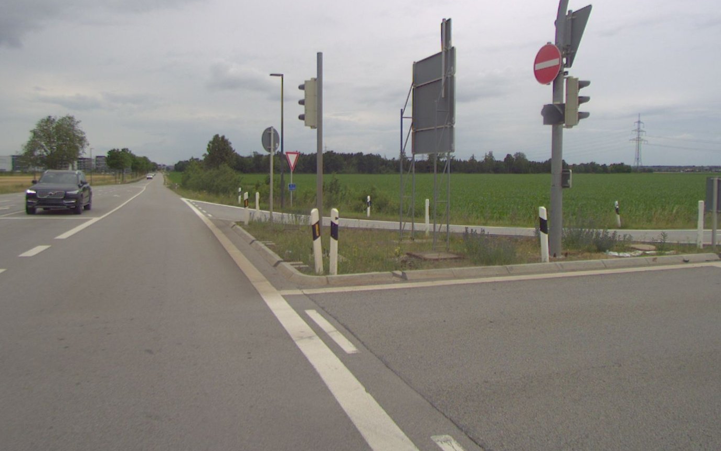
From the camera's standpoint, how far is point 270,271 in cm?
817

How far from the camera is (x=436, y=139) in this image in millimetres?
11739

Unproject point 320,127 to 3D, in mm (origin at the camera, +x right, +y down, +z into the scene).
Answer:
(-790, -1864, 10150)

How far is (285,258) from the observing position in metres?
9.14

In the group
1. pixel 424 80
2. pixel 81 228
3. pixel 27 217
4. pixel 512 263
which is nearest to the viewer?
pixel 512 263

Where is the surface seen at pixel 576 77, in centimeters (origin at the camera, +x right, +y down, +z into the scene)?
(420, -278, 1024)

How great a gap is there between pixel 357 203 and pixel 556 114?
17.8 m

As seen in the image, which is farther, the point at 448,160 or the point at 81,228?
the point at 81,228

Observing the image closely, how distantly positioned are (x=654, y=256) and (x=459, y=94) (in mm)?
4973

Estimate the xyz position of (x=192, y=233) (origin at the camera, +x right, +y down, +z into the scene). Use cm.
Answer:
(-444, 21, 1358)

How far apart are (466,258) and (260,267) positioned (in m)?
3.60

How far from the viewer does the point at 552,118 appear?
1002cm

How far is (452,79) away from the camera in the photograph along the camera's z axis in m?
11.9

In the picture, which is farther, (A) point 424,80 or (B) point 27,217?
(B) point 27,217

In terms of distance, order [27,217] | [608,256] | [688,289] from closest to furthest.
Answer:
[688,289], [608,256], [27,217]

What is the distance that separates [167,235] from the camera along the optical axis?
42.7ft

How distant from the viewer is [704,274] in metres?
8.86

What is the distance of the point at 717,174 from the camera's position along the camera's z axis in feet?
38.6

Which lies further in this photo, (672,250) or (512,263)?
(672,250)

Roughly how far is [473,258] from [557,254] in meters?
2.11

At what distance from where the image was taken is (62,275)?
7419 millimetres

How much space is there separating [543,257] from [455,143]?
11.3 ft

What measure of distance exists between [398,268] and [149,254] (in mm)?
4783
